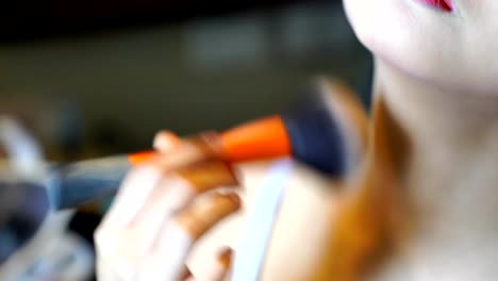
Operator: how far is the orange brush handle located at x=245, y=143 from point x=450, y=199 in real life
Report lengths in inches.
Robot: 4.4
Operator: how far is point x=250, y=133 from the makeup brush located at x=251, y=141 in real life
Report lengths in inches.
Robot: 0.2
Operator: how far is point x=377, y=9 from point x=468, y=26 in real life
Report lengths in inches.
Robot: 1.6
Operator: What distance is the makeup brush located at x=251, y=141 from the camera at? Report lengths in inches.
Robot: 18.3
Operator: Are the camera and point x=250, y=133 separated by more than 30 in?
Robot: no
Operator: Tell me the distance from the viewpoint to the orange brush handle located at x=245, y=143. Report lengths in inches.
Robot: 18.2
